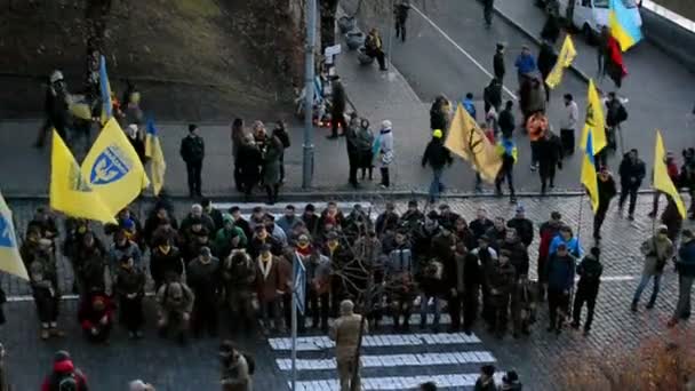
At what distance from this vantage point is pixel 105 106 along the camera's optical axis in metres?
22.0

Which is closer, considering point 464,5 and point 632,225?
point 632,225

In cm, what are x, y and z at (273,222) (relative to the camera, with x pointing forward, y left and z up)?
(1983, 108, -39)

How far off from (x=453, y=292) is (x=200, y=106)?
11.0m

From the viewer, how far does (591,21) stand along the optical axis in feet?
115

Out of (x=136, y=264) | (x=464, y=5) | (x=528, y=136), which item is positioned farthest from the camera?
(x=464, y=5)

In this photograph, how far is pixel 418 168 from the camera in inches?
1039

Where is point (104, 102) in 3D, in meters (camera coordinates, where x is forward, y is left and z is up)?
(22.12, 3.97, 1.52)

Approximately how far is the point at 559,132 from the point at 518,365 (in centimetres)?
1088

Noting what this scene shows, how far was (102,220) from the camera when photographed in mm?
17312

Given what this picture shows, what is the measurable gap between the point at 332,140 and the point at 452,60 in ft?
24.4

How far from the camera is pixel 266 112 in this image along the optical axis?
28.7 meters

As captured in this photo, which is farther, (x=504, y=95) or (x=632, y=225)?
(x=504, y=95)

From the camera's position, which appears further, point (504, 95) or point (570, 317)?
point (504, 95)

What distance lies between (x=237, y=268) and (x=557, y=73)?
40.3 ft

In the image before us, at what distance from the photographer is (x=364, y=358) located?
18.4 metres

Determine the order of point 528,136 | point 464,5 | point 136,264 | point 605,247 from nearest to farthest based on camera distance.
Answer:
point 136,264 < point 605,247 < point 528,136 < point 464,5

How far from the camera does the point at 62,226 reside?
2164cm

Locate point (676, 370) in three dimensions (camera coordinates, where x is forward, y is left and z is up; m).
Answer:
(15.49, -3.76, -2.01)

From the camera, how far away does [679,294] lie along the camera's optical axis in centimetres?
2031

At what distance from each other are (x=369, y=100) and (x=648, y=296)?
1107 cm

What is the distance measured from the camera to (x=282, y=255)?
61.4ft

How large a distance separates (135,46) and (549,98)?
31.1 ft
